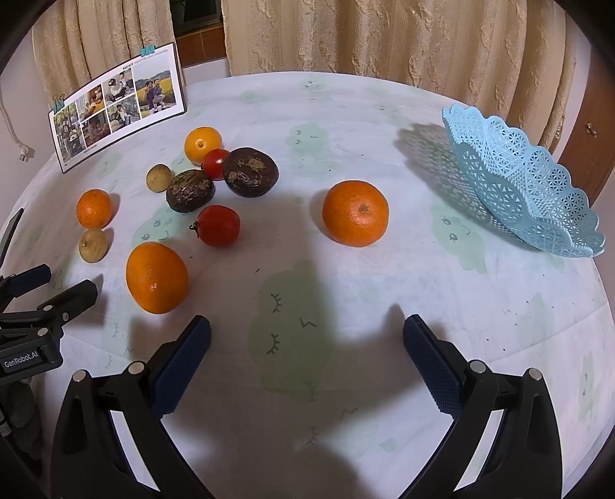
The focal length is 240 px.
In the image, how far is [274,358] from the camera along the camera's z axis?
0.350 feet

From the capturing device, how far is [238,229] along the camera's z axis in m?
0.139

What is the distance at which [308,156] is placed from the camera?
0.673 ft

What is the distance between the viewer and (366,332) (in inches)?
4.43

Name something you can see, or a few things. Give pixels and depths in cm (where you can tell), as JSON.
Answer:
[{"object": "tomato", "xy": [218, 225], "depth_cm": 13.1}, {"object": "blue lace basket", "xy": [519, 180]}]

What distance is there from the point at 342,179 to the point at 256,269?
102mm

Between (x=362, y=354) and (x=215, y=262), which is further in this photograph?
(x=215, y=262)

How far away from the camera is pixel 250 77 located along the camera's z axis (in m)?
0.354

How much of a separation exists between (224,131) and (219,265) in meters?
0.195

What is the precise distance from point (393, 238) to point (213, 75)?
0.782 metres

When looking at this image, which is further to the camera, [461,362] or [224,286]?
[224,286]

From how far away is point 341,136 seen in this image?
0.229m

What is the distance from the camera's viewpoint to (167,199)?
0.158m

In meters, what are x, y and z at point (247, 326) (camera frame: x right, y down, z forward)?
(-0.030, 0.039, 0.116)

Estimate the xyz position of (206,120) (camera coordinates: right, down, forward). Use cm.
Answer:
(-13.9, -18.7, 27.7)

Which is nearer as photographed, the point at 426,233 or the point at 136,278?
the point at 136,278

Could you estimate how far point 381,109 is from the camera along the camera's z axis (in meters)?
0.288

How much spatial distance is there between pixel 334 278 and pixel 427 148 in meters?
0.202
